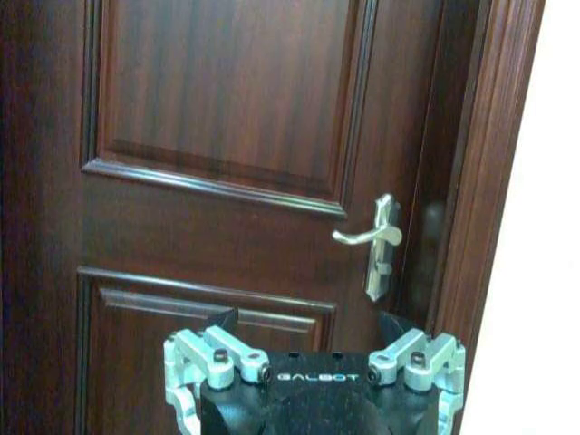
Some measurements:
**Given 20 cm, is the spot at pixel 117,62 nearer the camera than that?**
Nope.

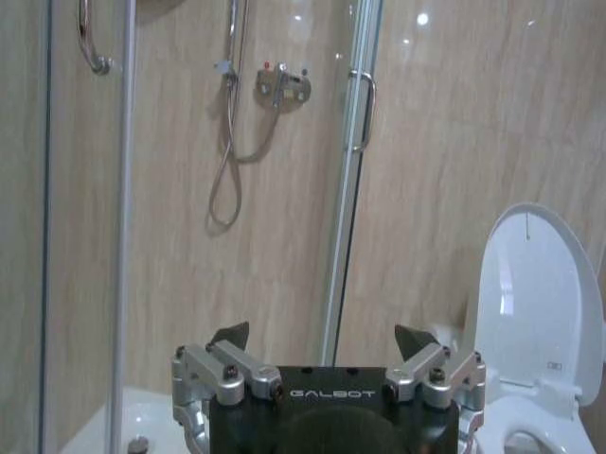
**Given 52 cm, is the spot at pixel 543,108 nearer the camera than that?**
Nope.

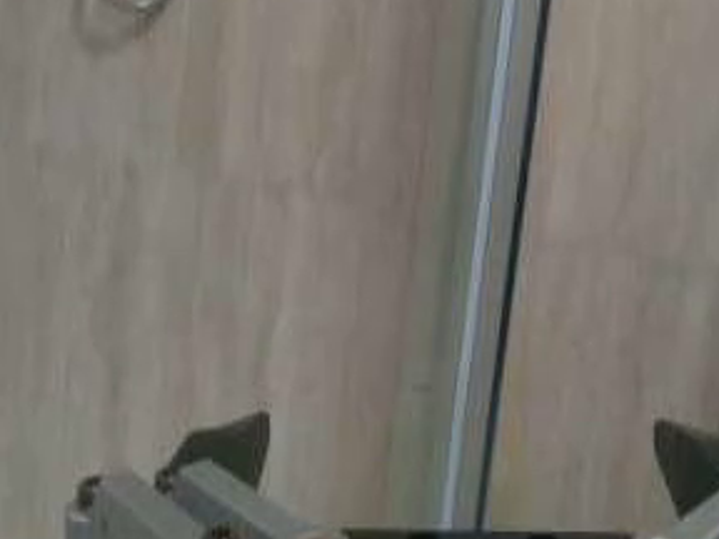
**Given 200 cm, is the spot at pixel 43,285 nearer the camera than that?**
Yep.

